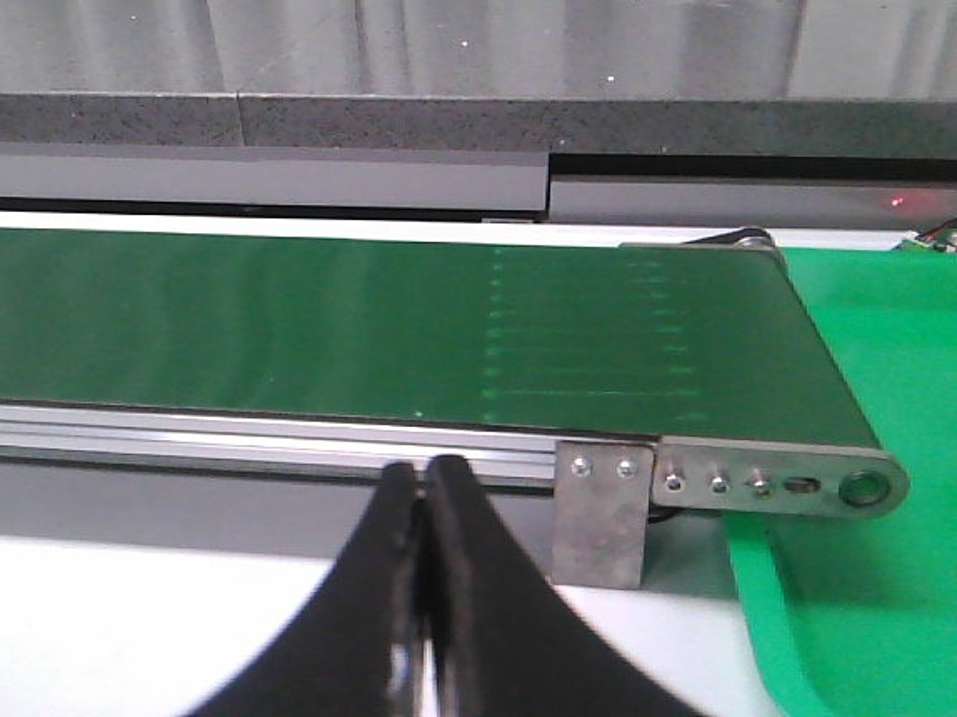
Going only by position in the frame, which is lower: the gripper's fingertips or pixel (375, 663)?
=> Pixel (375, 663) is lower in the frame.
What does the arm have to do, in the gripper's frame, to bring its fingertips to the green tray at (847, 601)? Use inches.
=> 6.0 in to the right, 5.5 in down and 5.8 in forward, gripper frame.
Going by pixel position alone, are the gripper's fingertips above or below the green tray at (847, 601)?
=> The gripper's fingertips appear above the green tray at (847, 601) in the shot.
